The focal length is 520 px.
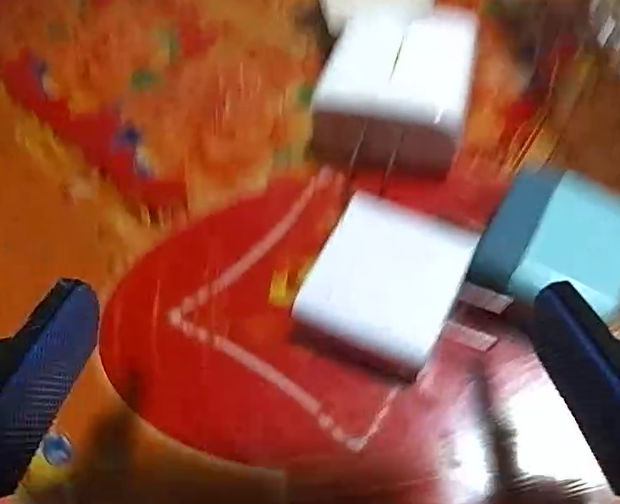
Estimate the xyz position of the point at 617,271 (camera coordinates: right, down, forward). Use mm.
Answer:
(95, 11, 144)

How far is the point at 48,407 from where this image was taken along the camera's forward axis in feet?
0.30

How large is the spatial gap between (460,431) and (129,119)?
0.719ft

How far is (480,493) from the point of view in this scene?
15.7 cm

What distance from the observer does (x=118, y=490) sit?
174mm

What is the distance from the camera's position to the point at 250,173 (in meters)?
0.23

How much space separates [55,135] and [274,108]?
129 mm

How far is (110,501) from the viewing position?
0.565 feet

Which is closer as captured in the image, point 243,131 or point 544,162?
point 544,162

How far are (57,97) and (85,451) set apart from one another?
0.683 ft

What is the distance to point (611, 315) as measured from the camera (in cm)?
14.1

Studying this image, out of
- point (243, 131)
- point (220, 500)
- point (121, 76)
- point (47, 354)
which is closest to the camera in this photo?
point (47, 354)

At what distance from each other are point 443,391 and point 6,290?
0.20 metres

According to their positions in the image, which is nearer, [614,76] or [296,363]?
[296,363]

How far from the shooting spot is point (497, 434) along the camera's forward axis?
0.17 m

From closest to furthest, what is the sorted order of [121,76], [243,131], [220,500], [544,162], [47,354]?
[47,354], [220,500], [544,162], [243,131], [121,76]

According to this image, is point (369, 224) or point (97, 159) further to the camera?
point (97, 159)

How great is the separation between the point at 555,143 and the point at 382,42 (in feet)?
0.30

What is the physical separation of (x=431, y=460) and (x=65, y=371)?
0.399ft

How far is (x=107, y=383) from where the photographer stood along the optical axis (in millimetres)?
195

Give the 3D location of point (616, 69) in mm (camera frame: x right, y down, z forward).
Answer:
(159, -86, 223)

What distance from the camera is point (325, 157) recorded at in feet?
0.76

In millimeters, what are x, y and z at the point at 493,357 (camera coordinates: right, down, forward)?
(65, 40, 178)
